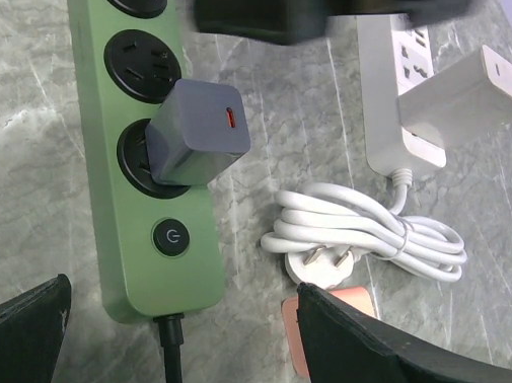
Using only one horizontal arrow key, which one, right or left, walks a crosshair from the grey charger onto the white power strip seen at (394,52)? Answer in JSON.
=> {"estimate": "right"}
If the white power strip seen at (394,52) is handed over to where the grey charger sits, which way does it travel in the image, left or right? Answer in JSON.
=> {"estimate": "left"}
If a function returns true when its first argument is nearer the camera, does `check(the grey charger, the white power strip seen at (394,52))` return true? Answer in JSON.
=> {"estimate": "yes"}
